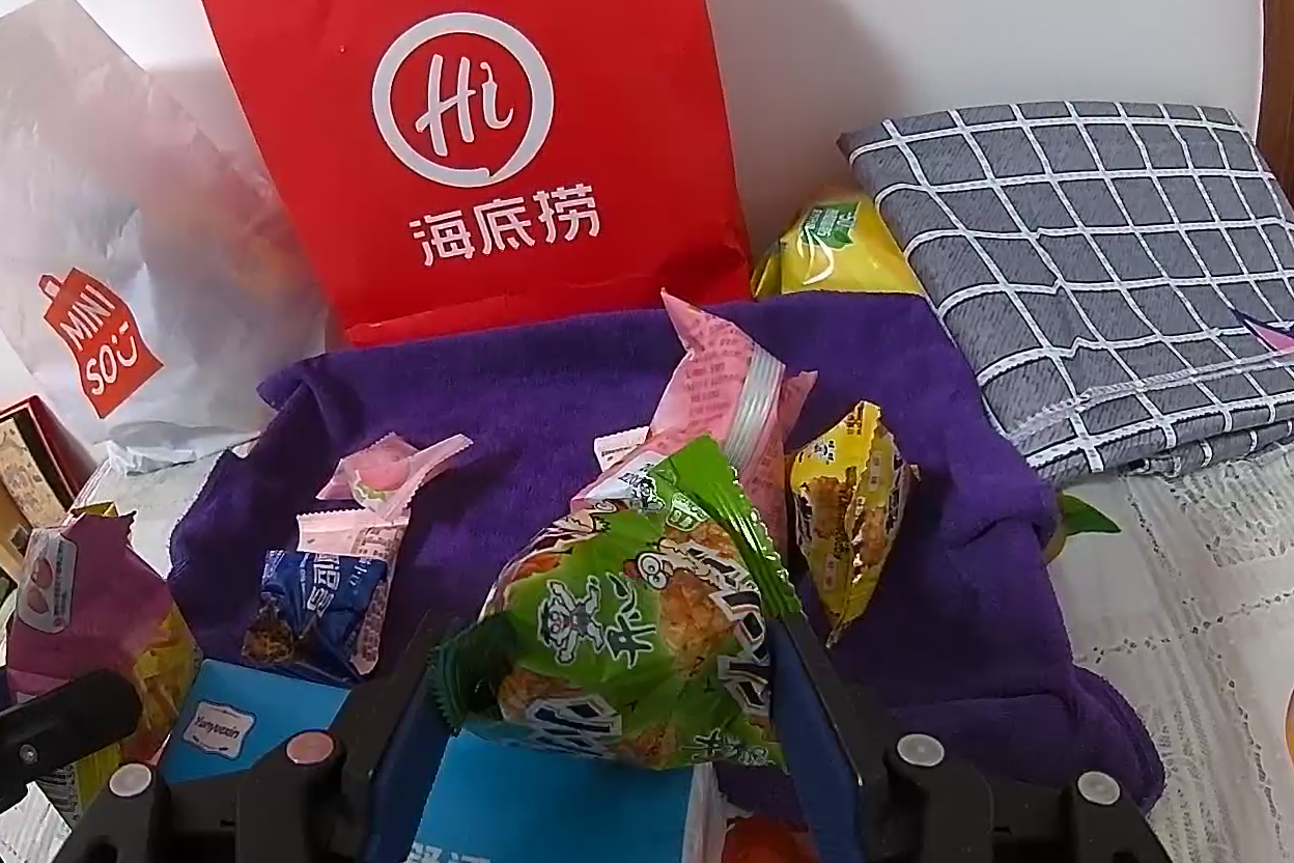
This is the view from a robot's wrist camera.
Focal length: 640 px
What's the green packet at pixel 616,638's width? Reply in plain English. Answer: I'd estimate 5.3 cm.
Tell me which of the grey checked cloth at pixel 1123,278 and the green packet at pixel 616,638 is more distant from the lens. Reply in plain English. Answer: I'd go with the grey checked cloth.
